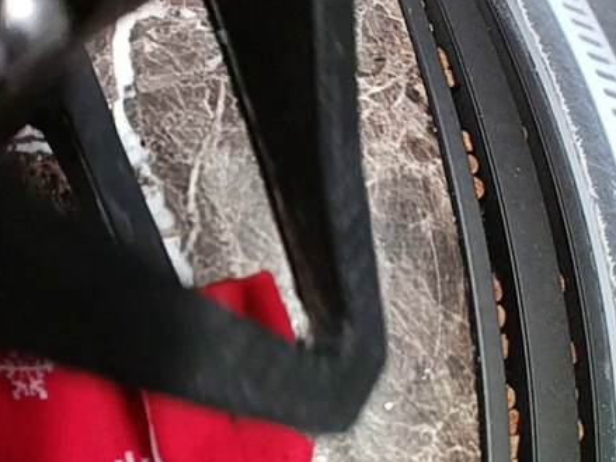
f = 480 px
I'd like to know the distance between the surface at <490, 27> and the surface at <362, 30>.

around 6.5 cm

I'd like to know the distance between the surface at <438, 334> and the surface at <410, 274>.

around 1.8 cm

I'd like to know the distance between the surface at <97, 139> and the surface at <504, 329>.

around 12.5 cm

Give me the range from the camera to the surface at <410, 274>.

around 13.0 cm

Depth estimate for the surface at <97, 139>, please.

around 8.6 cm

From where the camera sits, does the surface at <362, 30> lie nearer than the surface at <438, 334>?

no

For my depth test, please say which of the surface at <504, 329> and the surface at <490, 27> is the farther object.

the surface at <490, 27>

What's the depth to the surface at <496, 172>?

around 15.3 cm

